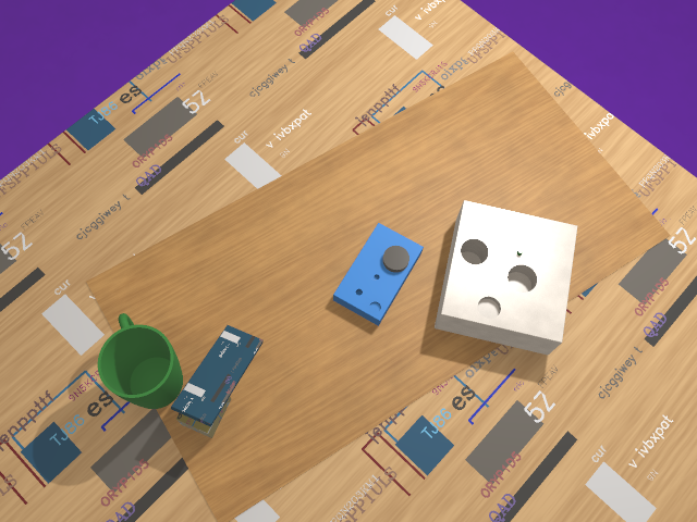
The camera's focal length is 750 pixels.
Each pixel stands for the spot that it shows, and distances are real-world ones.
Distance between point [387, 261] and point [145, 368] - 328 millimetres
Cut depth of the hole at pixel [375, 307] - 4 millimetres
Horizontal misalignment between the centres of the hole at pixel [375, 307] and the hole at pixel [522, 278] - 181 millimetres
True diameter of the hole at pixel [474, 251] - 35 millimetres
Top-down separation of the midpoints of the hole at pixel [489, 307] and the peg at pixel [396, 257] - 132 millimetres
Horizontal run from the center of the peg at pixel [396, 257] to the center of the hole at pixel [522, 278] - 156 millimetres
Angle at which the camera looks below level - 68°
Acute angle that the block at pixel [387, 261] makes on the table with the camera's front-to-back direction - 25°
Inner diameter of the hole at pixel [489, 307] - 28 millimetres
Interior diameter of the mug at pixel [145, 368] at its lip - 75 millimetres
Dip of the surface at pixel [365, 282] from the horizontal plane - 0°
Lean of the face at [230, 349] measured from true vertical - 64°
